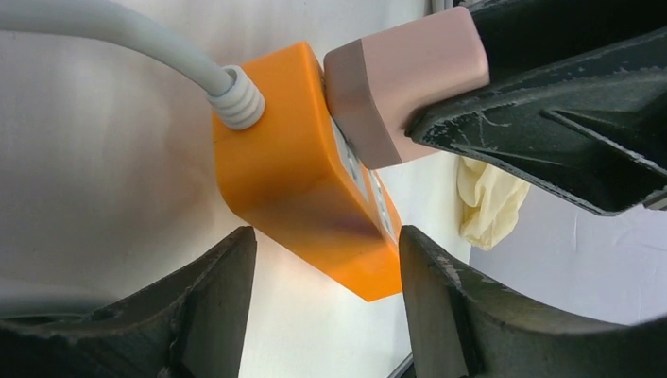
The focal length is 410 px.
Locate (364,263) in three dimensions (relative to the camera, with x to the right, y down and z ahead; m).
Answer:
(0.012, 0.029, 0.163)

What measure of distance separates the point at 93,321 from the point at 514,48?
139mm

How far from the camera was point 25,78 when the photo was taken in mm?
97

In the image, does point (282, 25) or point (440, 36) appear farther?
point (282, 25)

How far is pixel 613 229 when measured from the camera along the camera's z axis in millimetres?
588

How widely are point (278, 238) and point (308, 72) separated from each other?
5.1 cm

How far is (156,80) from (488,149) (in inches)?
4.18

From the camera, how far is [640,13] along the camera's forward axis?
0.126 meters

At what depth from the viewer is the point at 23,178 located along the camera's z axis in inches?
3.92

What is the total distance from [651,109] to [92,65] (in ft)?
0.512

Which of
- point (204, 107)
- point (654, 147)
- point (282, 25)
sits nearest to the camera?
point (654, 147)

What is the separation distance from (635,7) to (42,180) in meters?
0.177

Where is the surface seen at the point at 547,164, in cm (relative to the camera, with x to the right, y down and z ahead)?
(7.0, -0.8, 13.2)

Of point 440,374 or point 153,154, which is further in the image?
point 153,154

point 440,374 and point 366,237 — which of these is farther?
point 366,237

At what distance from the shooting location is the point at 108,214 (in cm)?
12.0

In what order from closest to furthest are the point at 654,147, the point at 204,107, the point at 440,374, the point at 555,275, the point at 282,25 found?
the point at 440,374, the point at 654,147, the point at 204,107, the point at 282,25, the point at 555,275

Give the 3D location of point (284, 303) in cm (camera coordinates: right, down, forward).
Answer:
(-2.5, 5.8, 20.6)

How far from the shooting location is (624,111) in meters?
0.114

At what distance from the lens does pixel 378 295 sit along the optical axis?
207mm

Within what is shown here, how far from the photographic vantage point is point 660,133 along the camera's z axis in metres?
0.122

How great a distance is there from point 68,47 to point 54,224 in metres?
0.046

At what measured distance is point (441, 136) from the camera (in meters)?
0.119
